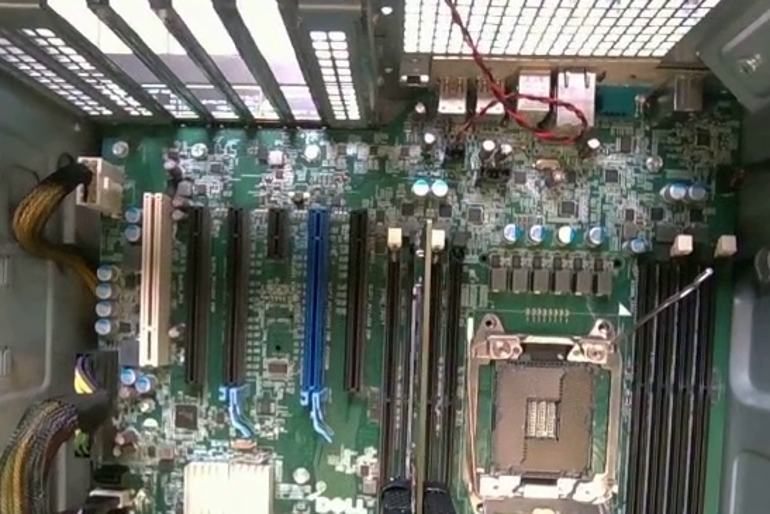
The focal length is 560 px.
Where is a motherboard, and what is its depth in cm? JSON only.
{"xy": [278, 269], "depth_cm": 28.3}
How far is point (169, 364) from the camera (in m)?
0.29
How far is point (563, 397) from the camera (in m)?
0.28
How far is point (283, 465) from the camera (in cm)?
28.6
